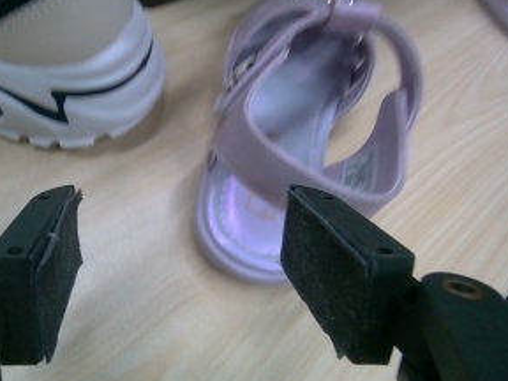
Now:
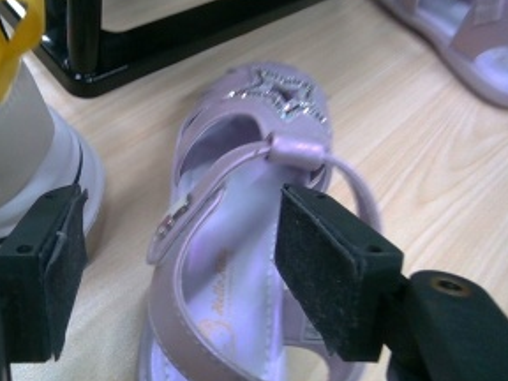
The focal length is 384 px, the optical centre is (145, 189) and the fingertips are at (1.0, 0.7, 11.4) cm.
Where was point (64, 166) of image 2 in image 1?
[141, 37]
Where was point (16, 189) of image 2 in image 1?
[104, 43]
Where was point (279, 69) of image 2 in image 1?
out of view
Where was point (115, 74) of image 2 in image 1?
out of view
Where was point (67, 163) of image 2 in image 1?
[143, 37]
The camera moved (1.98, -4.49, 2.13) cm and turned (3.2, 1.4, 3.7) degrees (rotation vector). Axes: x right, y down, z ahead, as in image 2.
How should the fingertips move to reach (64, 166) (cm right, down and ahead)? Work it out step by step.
In image 1: (141, 37)
Lens distortion: small
Without the rotation = (141, 37) rotated by (-3.2, -1.4, -3.7) degrees = (123, 62)
Shift in y = 62 - 166 = -104 px
Pixels from centre = 62 - 189 = -127 px
Depth = (focal length * move down - pixels from centre * move ahead) / shift = (384 * (-4.49) - (-127) * 2.13) / (-104) = (-1724.16 - (-270.51)) / (-104) = -1453.65 / (-104) = 14.0 cm
Right of the camera = (x - centre x) * depth / focal length = (64 - 145) * 14.0 / 384 = -3.0 cm
Down from the camera = (y - centre y) * depth / focal length = (166 - 189) * 14.0 / 384 = -0.8 cm
From the fingertips = (right, down, depth) - fingertips = (-3.0, -0.8, 14.0) - (1.0, 0.7, 11.4) = (-4.0, -1.5, 2.6) cm
Would closing now pinch that exact spot? no
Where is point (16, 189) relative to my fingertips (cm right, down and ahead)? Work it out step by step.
In image 1: (104, 43)
Lens distortion: small
Without the rotation = (104, 43) rotated by (-3.2, -1.4, -3.7) degrees = (87, 70)
Shift in y = 70 - 189 = -119 px
Pixels from centre = 70 - 189 = -119 px
Depth = (focal length * move down - pixels from centre * move ahead) / shift = (384 * (-4.49) - (-119) * 2.13) / (-119) = (-1724.16 - (-253.47)) / (-119) = -1470.69 / (-119) = 12.4 cm
Right of the camera = (x - centre x) * depth / focal length = (16 - 145) * 12.4 / 384 = -4.2 cm
Down from the camera = (y - centre y) * depth / focal length = (189 - 189) * 12.4 / 384 = 0.0 cm
From the fingertips = (right, down, depth) - fingertips = (-4.2, 0.0, 12.4) - (1.0, 0.7, 11.4) = (-5.2, -0.7, 1.0) cm
Would closing now pinch that exact spot? no
